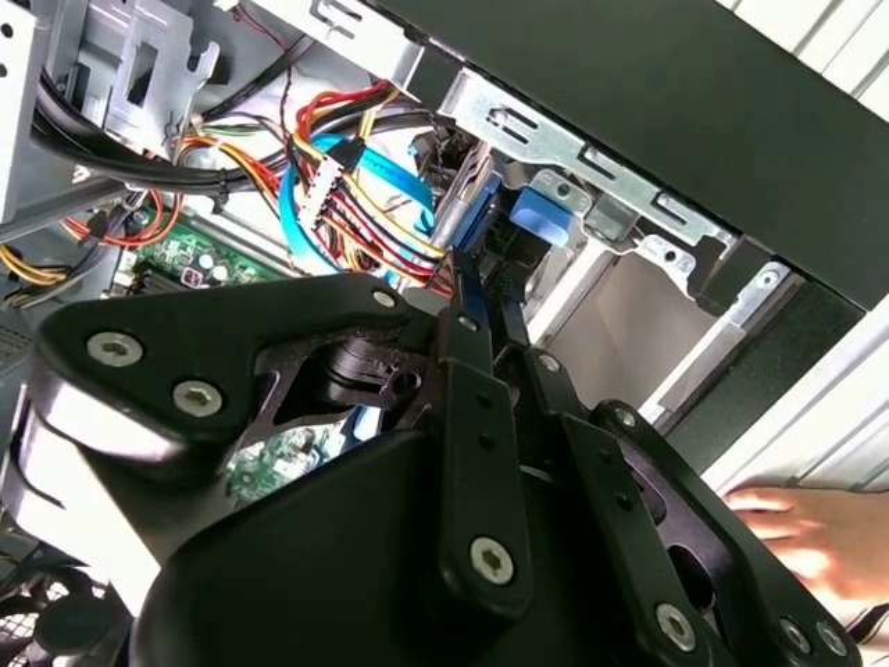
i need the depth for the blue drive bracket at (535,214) 15 cm.
